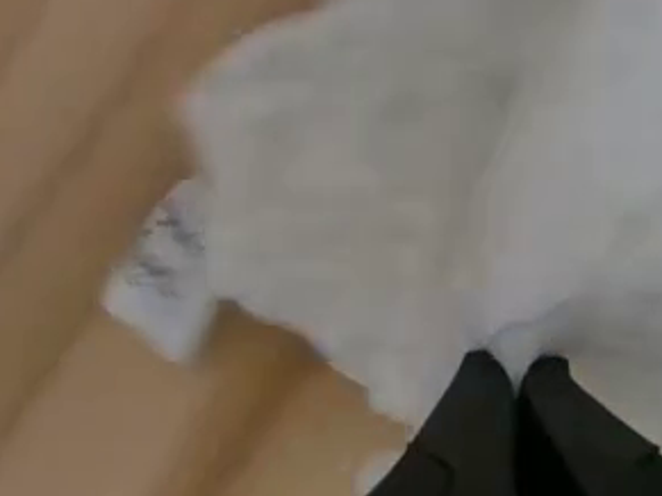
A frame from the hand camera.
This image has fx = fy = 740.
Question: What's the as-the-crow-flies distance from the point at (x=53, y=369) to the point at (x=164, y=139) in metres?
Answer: 0.077 m

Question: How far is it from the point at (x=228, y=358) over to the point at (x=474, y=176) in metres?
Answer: 0.094 m

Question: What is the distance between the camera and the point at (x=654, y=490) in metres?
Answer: 0.062 m

